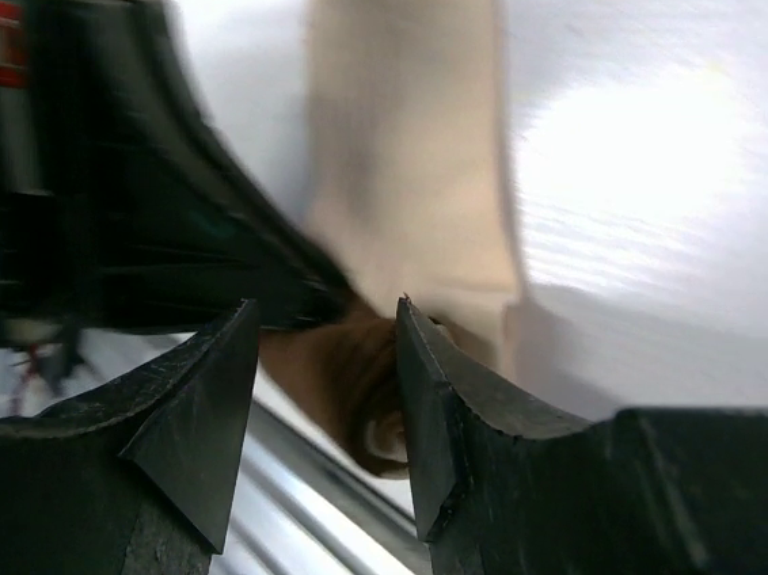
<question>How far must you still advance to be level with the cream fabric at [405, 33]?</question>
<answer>Around 10.2 cm forward.</answer>
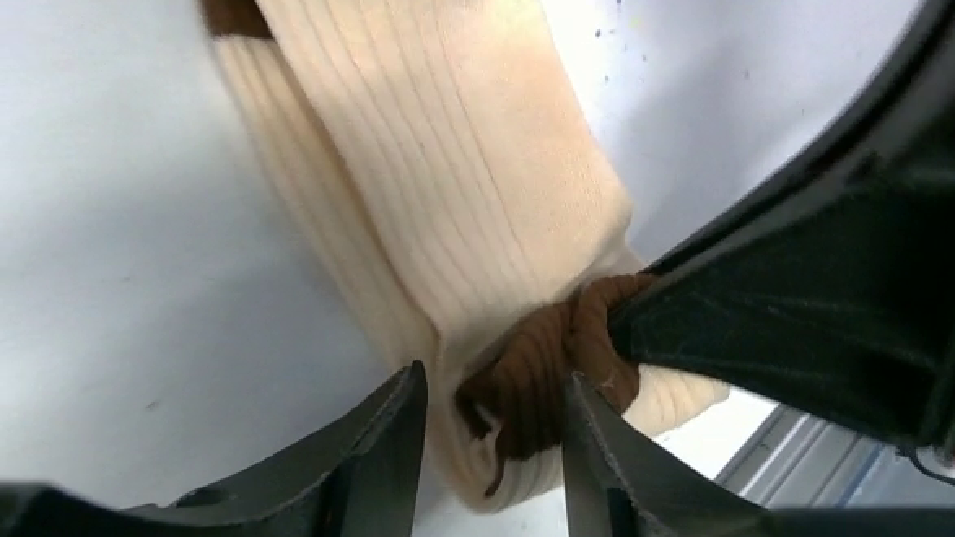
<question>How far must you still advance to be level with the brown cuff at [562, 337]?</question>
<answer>Around 2.1 cm forward.</answer>
